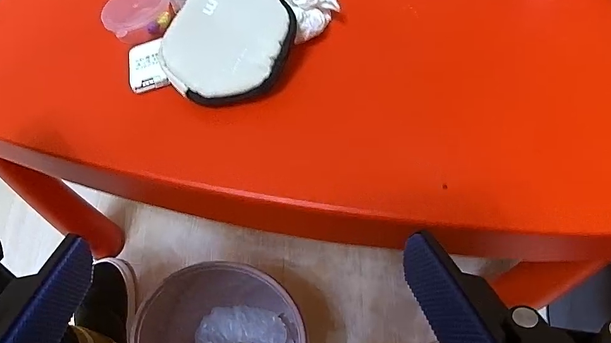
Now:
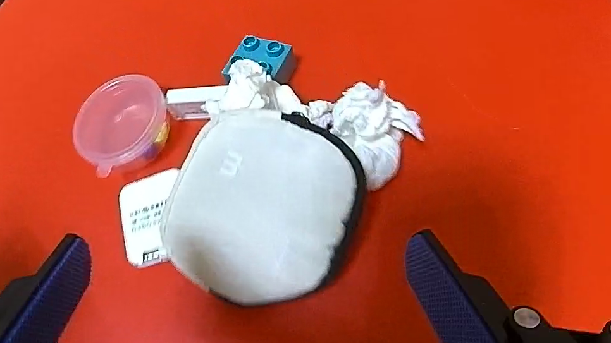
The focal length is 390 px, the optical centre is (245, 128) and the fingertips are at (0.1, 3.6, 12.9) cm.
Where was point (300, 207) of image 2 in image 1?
[252, 33]
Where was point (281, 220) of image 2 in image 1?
[238, 41]
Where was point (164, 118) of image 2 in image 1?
[167, 7]
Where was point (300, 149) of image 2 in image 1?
out of view
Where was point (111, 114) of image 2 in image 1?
[130, 3]
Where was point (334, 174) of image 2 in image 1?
[275, 13]
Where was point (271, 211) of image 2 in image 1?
[233, 35]
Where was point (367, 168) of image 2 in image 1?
[298, 18]
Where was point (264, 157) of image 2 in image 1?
[231, 3]
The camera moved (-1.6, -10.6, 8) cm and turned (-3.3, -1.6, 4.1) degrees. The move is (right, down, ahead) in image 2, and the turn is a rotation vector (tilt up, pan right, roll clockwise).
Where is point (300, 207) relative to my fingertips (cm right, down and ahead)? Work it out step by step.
Same point in image 1: (252, 33)
Lens distortion: small
Corrected for the turn = (252, 33) rotated by (3.3, 1.6, -4.1) degrees = (255, 8)
Shift in y = 8 - 207 = -199 px
Pixels from centre = 8 - 128 = -120 px
Depth = (focal length * move down - pixels from centre * move ahead) / shift = (390 * (-10.6) - (-120) * 8) / (-199) = (-4134 - (-960)) / (-199) = -3174 / (-199) = 15.9 cm
Right of the camera = (x - centre x) * depth / focal length = (300 - 245) * 15.9 / 390 = 2.2 cm
Down from the camera = (y - centre y) * depth / focal length = (207 - 128) * 15.9 / 390 = 3.2 cm
From the fingertips = (right, down, depth) - fingertips = (2.2, 3.2, 15.9) - (0.1, 3.6, 12.9) = (2.1, -0.4, 3.0) cm
Is that point where the fingertips would close? no
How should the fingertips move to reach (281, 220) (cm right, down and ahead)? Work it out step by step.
Same point in image 1: (238, 41)
Lens distortion: small
Corrected for the turn = (238, 41) rotated by (3.3, 1.6, -4.1) degrees = (242, 17)
Shift in y = 17 - 220 = -203 px
Pixels from centre = 17 - 128 = -111 px
Depth = (focal length * move down - pixels from centre * move ahead) / shift = (390 * (-10.6) - (-111) * 8) / (-203) = (-4134 - (-888)) / (-203) = -3246 / (-203) = 16.0 cm
Right of the camera = (x - centre x) * depth / focal length = (281 - 245) * 16.0 / 390 = 1.5 cm
Down from the camera = (y - centre y) * depth / focal length = (220 - 128) * 16.0 / 390 = 3.8 cm
From the fingertips = (right, down, depth) - fingertips = (1.5, 3.8, 16.0) - (0.1, 3.6, 12.9) = (1.4, 0.2, 3.1) cm
Is that point where the fingertips would close? no
